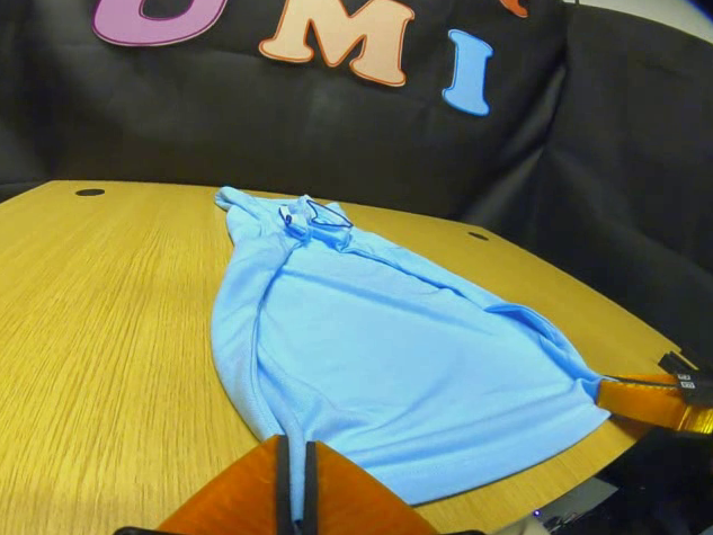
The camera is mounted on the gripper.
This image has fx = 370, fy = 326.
Input: depth from camera for the light blue shirt seen at <371, 362>
I need it in centimetres.
Output: 23.5
Input: how far away is the point at <433, 481> from the camera in this shot
I need it in centimetres.
Output: 14.7
Input: What's the range from the camera to the wooden table seen at <33, 339> in centimetres?
Output: 15.5
Input: Estimate depth: the point at <299, 308>. I need it in centimetres.
Output: 28.2
Input: Work out how far the wooden table seen at <33, 339> is from the light blue shirt seen at <371, 362>. I need it in centimetres.
Output: 22.9
Input: What's the z-distance of the point at <178, 435> from the camera in centimetres?
Output: 13.7
Input: Tell me the distance from the viewpoint to the point at <493, 505>. I need it in centimetres.
Output: 13.7
